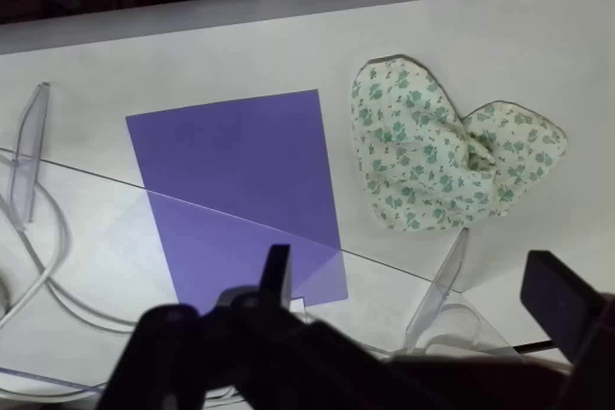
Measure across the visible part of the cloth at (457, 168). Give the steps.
Real size ~ 27.8 cm
Edge pixels: (352, 124), (522, 195)
Size in pixels = sqrt((522 - 352)**2 + (195 - 124)**2) = 184 px
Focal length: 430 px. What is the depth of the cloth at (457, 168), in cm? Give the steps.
Distance = focal length * real size / size in pixels = 430 * 27.8 / 184 = 65.0 cm
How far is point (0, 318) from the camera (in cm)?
63.8
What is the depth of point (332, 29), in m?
0.562
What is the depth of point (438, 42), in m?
0.580
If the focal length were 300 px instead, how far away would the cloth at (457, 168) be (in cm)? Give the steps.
Distance = focal length * real size / size in pixels = 300 * 27.8 / 184 = 45.3 cm
